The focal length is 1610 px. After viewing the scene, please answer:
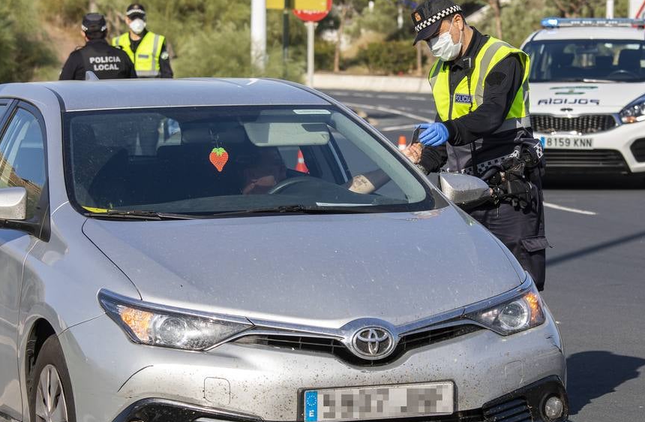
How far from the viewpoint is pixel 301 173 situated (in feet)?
21.2

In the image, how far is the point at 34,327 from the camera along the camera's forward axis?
5700 mm

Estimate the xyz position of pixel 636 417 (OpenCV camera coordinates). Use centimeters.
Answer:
(142, 94, 726)

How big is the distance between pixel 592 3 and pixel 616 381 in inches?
2324

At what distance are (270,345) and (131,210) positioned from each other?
1.06 m

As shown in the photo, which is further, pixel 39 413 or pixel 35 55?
pixel 35 55

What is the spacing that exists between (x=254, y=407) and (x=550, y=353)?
3.74 feet

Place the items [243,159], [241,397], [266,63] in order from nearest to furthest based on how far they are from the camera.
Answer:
[241,397] → [243,159] → [266,63]

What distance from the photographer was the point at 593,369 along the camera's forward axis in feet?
27.9

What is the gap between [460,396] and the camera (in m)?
5.31

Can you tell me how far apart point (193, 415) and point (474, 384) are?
0.94m

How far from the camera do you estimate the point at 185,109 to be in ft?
21.5

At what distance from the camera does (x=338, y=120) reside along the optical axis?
6872 millimetres

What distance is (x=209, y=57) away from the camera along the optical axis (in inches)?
1219

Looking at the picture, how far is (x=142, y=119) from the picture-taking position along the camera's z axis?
6484mm

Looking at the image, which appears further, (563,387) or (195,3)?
(195,3)

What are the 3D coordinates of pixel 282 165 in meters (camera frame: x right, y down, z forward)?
(-0.16, -0.18, 6.41)

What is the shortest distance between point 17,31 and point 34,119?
2658 centimetres

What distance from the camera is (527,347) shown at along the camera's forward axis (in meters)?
5.53

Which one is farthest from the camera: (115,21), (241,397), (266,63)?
(115,21)

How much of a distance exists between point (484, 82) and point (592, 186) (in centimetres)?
1243

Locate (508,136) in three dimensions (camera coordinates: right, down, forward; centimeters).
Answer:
(89, -36, 770)

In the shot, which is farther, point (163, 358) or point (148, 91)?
point (148, 91)
